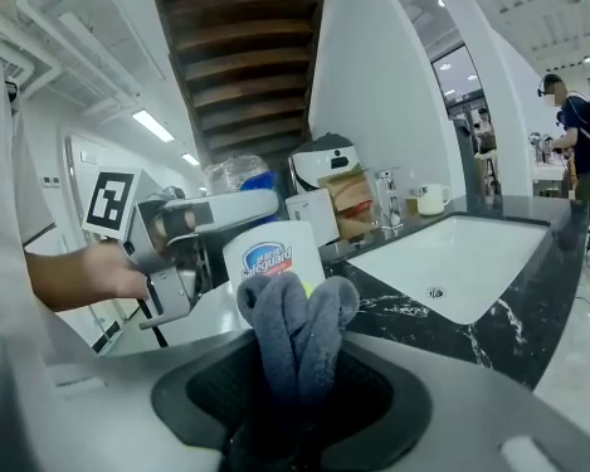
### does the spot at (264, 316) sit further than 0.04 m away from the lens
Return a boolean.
true

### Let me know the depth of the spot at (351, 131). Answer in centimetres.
Depth: 151.7 cm.

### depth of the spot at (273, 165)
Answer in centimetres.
About 239.5 cm.

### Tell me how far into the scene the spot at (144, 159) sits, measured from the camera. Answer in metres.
The depth is 2.674 m.

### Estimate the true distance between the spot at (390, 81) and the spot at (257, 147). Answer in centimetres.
Estimated: 172.4 cm.

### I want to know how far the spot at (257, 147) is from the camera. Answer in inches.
Estimated at 89.7 in.

